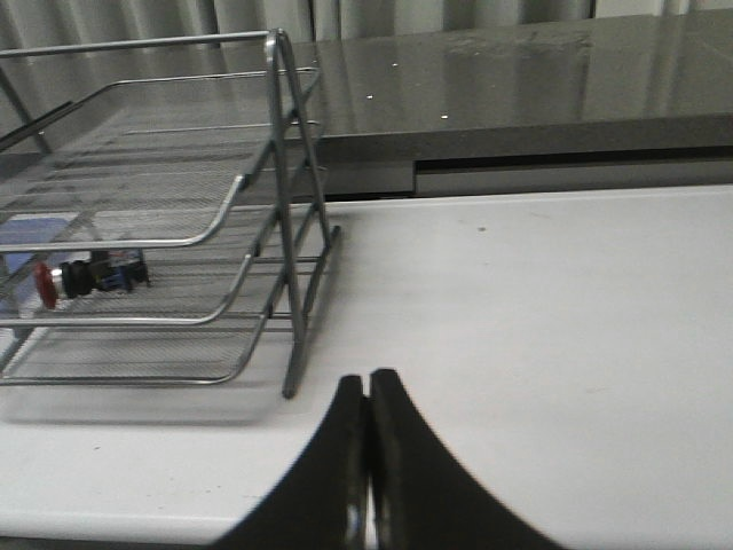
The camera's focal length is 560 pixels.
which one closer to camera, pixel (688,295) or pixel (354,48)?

pixel (688,295)

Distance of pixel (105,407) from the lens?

48.7 centimetres

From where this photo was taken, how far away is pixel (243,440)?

44.2 centimetres

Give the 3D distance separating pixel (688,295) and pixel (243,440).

42.5 centimetres

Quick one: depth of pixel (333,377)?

49.0 centimetres

